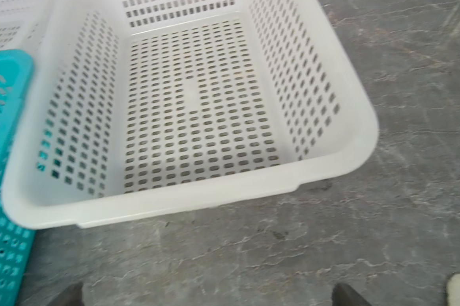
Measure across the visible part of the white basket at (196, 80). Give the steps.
Physical size ≈ 26.3 cm
Edges: (26, 100), (338, 40)
Size in pixels = √((338 − 26)² + (100 − 40)²) = 318 px
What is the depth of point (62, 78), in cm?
26.5
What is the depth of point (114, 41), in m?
0.386
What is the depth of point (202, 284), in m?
0.237
